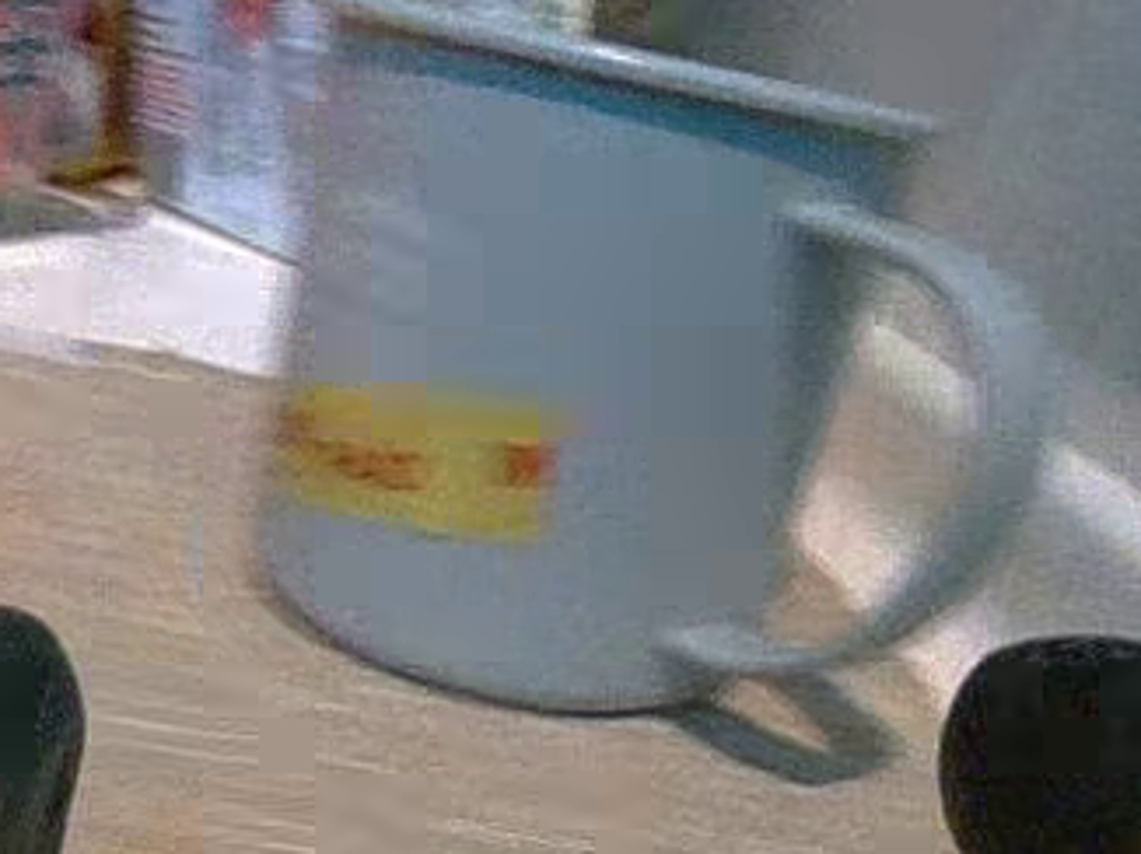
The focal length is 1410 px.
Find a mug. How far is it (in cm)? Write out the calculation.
Pixel: (568, 362)
Endpoints: (292, 318), (1036, 471)
Size in pixels = sqrt((1036 - 292)**2 + (471 - 318)**2) = 760 px
Physical size ~ 8.8 cm
Depth = focal length * physical size / size in pixels = 1410 * 8.8 / 760 = 16.3 cm
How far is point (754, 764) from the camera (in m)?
0.167
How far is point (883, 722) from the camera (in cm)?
18.5
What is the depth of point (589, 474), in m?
0.165
